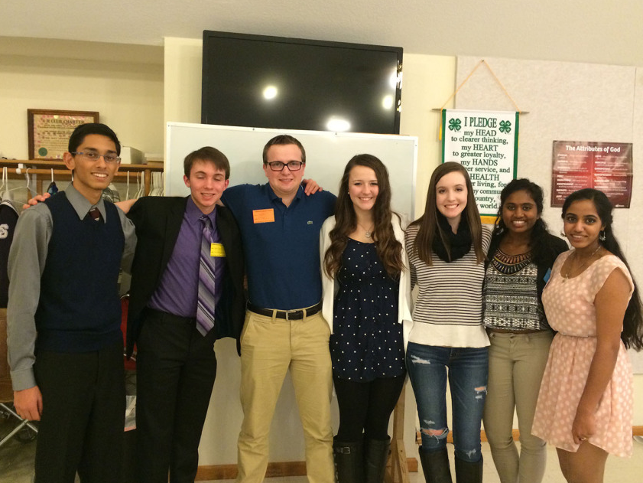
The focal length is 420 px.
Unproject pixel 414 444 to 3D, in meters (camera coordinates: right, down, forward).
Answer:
(0.61, 1.34, 2.76)

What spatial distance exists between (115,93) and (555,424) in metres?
3.53

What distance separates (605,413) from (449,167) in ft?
3.81

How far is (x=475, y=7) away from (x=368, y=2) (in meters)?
0.59

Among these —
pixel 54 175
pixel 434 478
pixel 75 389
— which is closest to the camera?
pixel 75 389

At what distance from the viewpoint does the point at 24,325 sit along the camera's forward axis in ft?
4.75

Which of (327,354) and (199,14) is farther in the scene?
(199,14)

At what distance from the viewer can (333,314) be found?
1.98 metres

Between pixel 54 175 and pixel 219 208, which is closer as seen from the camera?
pixel 219 208

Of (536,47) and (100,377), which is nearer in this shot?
(100,377)

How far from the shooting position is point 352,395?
6.33 ft

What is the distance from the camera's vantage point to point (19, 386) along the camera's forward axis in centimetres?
146

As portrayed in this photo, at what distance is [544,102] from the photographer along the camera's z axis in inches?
117

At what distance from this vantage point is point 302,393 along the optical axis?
2014 millimetres

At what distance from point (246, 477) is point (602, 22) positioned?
3152 mm

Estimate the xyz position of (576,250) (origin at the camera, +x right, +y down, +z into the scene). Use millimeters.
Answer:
(1091, 40, 1782)

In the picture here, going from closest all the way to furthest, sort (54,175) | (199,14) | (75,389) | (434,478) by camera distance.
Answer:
(75,389) < (434,478) < (199,14) < (54,175)

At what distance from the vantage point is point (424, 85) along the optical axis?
114 inches

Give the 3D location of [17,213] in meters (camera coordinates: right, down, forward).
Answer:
(-2.01, -0.19, 2.75)

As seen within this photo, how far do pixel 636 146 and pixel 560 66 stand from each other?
0.84 meters

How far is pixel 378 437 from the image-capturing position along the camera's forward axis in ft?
6.59

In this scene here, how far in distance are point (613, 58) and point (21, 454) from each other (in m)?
4.83

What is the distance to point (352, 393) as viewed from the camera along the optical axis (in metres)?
1.93
